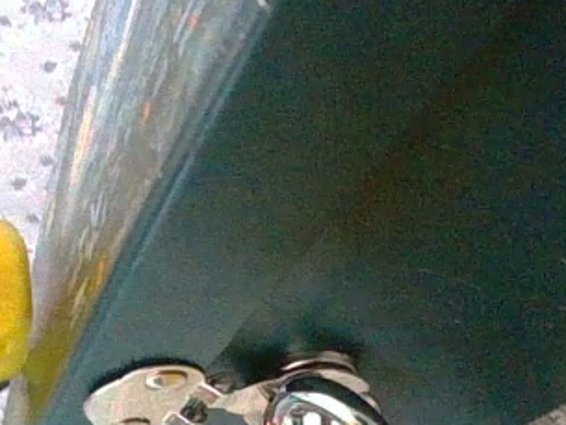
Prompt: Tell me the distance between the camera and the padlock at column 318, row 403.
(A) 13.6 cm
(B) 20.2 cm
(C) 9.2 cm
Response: (C) 9.2 cm

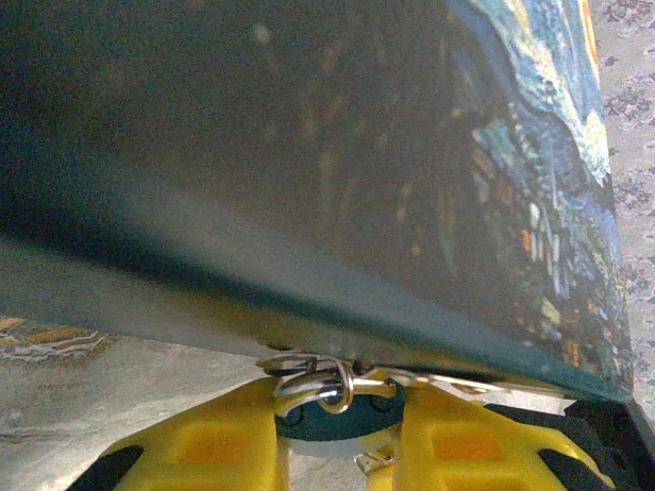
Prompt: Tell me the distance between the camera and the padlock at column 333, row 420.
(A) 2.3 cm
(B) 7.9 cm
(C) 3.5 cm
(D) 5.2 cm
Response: (B) 7.9 cm

